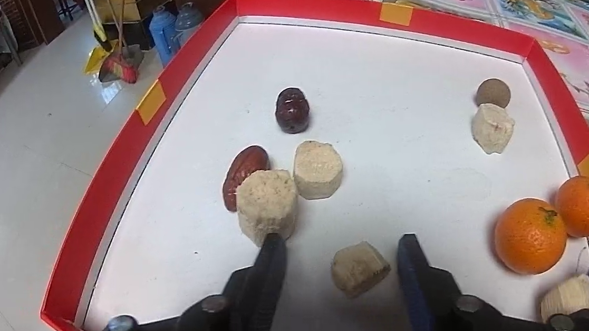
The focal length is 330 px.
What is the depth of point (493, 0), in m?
0.355
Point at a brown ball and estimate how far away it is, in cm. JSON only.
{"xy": [493, 92], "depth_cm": 18.9}
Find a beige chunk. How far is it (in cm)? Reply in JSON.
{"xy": [360, 269], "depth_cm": 11.1}
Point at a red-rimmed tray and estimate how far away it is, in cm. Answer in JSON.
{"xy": [556, 79], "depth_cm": 20.1}
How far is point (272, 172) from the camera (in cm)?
12.6
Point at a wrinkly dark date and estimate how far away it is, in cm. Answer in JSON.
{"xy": [293, 109], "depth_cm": 16.5}
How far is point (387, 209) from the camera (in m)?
0.149
